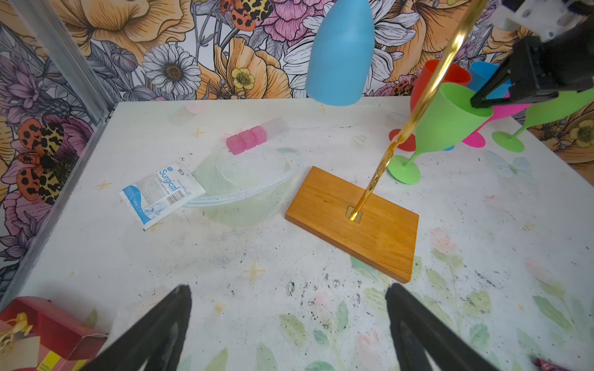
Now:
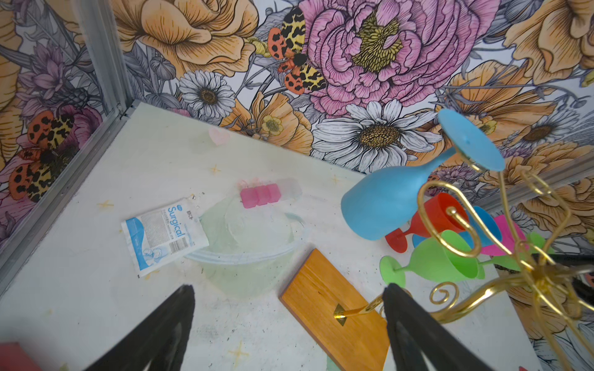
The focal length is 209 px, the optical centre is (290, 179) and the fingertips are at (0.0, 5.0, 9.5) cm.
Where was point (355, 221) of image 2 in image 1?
[324, 96]
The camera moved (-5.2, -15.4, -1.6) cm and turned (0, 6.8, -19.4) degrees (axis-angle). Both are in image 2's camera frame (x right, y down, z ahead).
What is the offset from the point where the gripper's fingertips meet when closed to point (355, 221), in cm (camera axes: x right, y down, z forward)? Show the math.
Same point in image 1: (324, 96)
Lens distortion: small
With the camera's turn undone = (324, 96) rotated by (0, -6.8, 19.4) degrees = (324, 109)
Shift in y = 109 - 221 = -112 px
Pixels from centre = 109 - 179 = -70 px
Depth = (focal length × move down - pixels from centre × move ahead) / shift = (209 × (-15.4) - (-70) × (-1.6)) / (-112) = (-3218.6 - 112) / (-112) = -3330.6 / (-112) = 29.7 cm
Right of the camera ≈ 9.3 cm
Down from the camera ≈ 5.6 cm
Offset = (right, down, depth) - fingertips = (9.3, 5.6, 29.7) - (0.0, 5.0, 9.5) = (9.3, 0.6, 20.2) cm
Between the fingers? no
